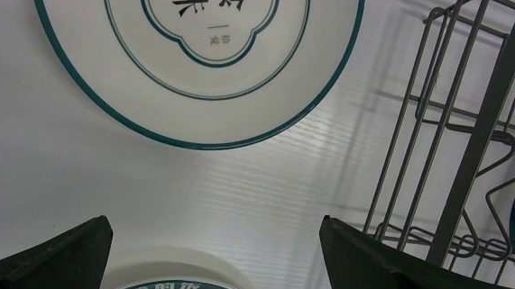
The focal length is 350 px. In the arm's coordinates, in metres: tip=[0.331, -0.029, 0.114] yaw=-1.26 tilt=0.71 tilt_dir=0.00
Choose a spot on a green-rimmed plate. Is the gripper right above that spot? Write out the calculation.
Green-rimmed plate: pixel (205, 55)
Going straight down, the gripper lands at: (181, 177)
Gap right in the image ≈ 0.018 m
Gap up in the image ≈ 0.081 m
Image right, in the arm's axes = (cos(yaw), sin(yaw)) = (cos(-1.26), sin(-1.26)) = (0.306, -0.952)
Image up, in the arm's axes = (-sin(yaw), cos(yaw)) = (0.952, 0.306)
Move = gap right × image right + gap up × image up = 0.018 × (0.306, -0.952) + 0.081 × (0.952, 0.306) = (0.083, 0.008) m
Target = tip + move = (0.331, -0.029) + (0.083, 0.008) = (0.414, -0.021) m
Distance to move = √(0.083² + 0.008²) = 0.083 m
Lined up (within 0.02 m)? 0.083 ≥ 0.02, so no
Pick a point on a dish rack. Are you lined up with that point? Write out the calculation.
Dish rack: pixel (495, 247)
Going straight down, the gripper lands at: (181, 177)
Gap right in the image ≈ 0.300 m
Gap up in the image ≈ -0.086 m
Image right, in the arm's axes = (cos(yaw), sin(yaw)) = (cos(-1.26), sin(-1.26)) = (0.306, -0.952)
Image up, in the arm's axes = (-sin(yaw), cos(yaw)) = (0.952, 0.306)
Move = gap right × image right + gap up × image up = 0.300 × (0.306, -0.952) + (-0.086) × (0.952, 0.306) = (0.010, -0.312) m
Target = tip + move = (0.331, -0.029) + (0.010, -0.312) = (0.341, -0.341) m
Distance to move = √(0.010² + (-0.312)²) = 0.312 m
Lined up (within 0.02 m)? 0.312 ≥ 0.02, so no
